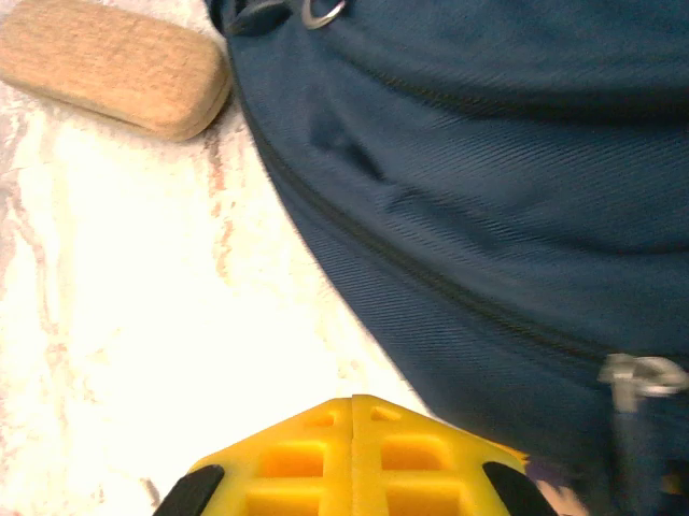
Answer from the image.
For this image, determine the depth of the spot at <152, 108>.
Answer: 0.214m
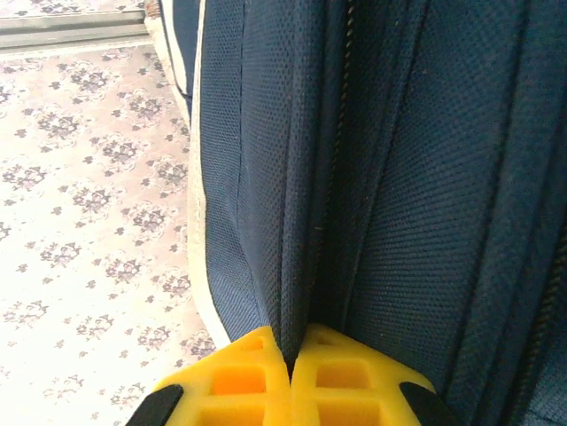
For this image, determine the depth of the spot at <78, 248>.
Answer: 0.498m
